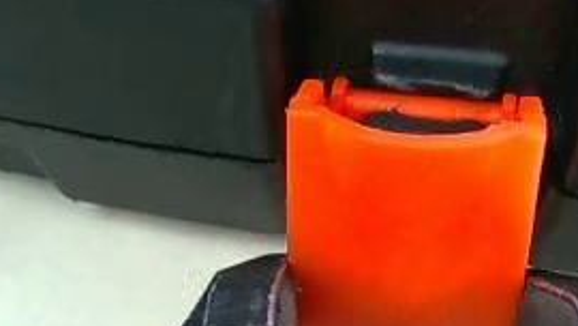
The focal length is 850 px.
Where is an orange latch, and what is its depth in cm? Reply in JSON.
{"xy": [412, 191], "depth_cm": 9.0}
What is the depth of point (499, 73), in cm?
9.7
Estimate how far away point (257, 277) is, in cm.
9.1
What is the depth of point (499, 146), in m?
0.087
